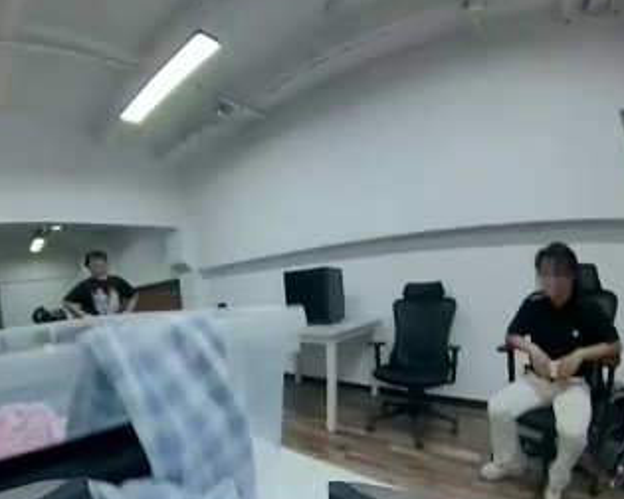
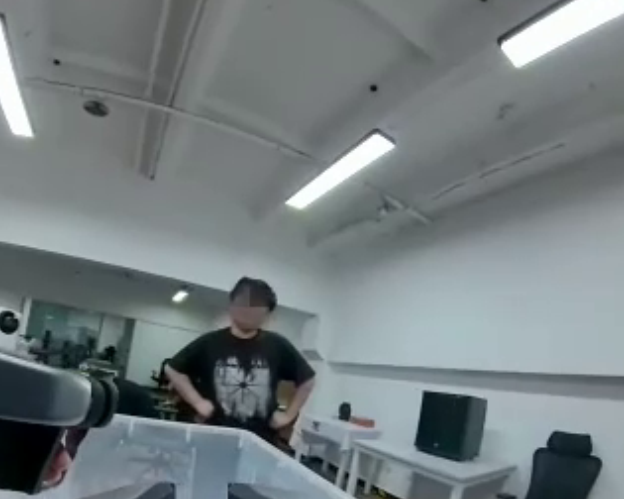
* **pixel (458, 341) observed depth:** 9 feet.
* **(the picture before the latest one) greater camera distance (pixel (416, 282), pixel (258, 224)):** Pixel (258, 224).
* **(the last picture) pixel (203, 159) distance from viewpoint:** 11 feet.
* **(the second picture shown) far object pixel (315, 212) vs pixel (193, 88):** Pixel (315, 212).
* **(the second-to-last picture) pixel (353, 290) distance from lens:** 10 feet.
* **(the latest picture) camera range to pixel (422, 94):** 7 feet.
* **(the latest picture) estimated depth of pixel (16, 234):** 8 feet.
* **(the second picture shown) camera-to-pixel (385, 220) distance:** 12 feet.
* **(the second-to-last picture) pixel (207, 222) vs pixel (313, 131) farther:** Pixel (207, 222).
